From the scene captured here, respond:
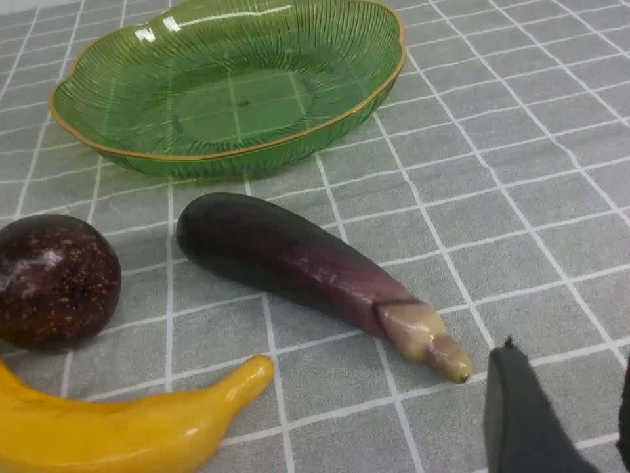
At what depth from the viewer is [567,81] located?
0.41 metres

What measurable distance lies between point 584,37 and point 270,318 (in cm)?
33.9

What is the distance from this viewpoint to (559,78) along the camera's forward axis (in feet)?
1.36

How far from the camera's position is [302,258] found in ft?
0.88

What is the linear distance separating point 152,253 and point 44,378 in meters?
0.09

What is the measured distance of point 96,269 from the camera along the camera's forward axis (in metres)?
0.28

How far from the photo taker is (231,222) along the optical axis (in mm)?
292

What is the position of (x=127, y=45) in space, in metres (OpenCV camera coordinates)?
(-0.147, -0.150, 0.480)

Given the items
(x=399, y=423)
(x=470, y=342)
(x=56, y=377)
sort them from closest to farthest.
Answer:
(x=399, y=423) → (x=470, y=342) → (x=56, y=377)

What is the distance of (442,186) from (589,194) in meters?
0.08

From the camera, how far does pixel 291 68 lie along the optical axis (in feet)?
1.58

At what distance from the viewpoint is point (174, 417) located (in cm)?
22.4

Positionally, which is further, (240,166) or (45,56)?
(45,56)

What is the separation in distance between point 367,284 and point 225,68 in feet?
0.99

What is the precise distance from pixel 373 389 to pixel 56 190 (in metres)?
0.26

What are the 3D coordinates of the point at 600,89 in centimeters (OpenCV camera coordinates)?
(19.2, -9.9, 39.6)

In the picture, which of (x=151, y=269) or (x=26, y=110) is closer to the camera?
(x=151, y=269)

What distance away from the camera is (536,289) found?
0.28 m

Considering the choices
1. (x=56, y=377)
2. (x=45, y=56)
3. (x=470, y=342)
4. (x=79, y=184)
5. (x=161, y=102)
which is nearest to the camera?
(x=470, y=342)

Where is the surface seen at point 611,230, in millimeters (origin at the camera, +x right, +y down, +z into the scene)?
(151, -3, 298)

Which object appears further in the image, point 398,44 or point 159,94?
point 159,94

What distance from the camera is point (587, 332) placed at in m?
0.26

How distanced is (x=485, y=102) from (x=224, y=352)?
0.25 metres
